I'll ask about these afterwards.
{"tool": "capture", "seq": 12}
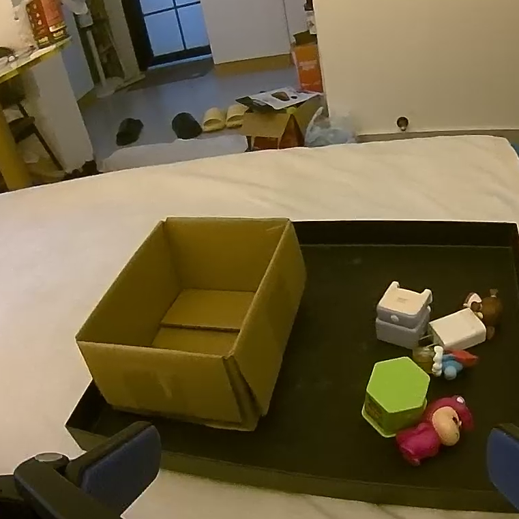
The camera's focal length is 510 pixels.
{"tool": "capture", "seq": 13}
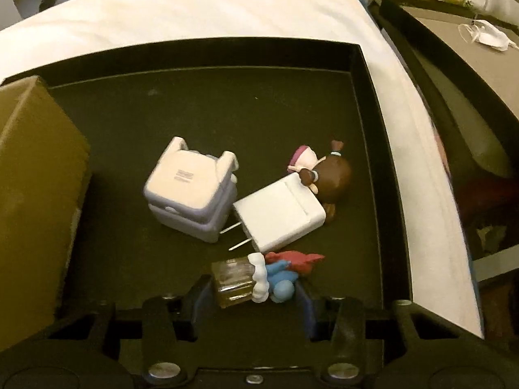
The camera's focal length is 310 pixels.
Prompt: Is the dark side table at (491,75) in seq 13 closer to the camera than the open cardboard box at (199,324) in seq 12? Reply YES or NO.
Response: YES.

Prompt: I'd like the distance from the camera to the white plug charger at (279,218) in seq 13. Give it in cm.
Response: About 17.0 centimetres.

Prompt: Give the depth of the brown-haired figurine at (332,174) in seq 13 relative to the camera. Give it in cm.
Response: About 17.3 centimetres.

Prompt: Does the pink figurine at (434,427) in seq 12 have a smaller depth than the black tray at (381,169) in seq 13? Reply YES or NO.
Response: NO.

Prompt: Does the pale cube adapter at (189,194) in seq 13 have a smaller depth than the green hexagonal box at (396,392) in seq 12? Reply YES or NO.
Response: YES.

